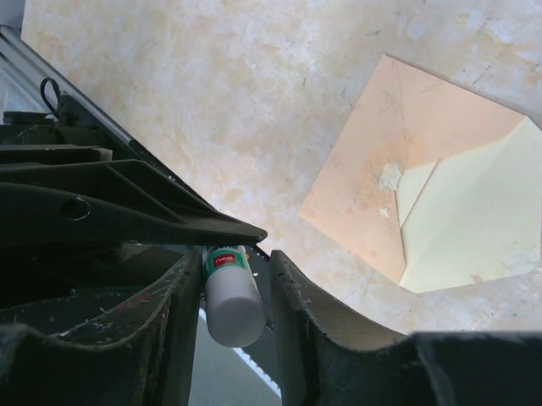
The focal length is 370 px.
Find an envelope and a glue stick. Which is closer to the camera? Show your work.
Envelope: at (423, 198), depth: about 29.7 cm
Glue stick: at (233, 300), depth: about 11.8 cm
Comparison: 11.8 < 29.7
Answer: glue stick
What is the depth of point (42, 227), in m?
0.124
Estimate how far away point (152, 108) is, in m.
0.448
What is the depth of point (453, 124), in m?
0.275
